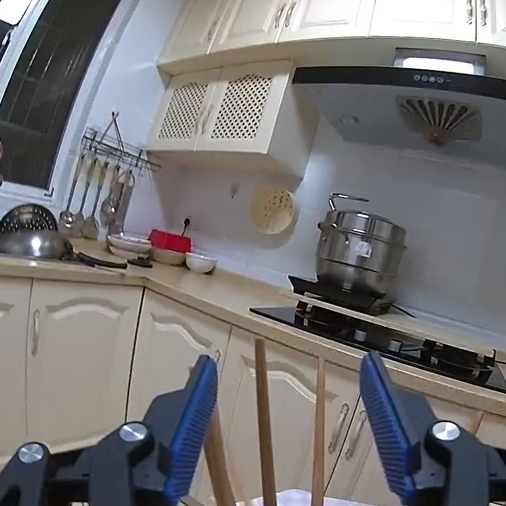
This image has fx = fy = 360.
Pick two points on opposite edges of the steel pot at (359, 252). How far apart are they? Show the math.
Physical size ≈ 27.3 cm
Edge pixels: (320, 232), (400, 259)
Size in pixels = sqrt((400 - 320)^2 + (259 - 232)^2) = 84 px
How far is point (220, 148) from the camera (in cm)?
141.3
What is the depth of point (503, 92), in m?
0.743
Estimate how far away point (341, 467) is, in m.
0.814
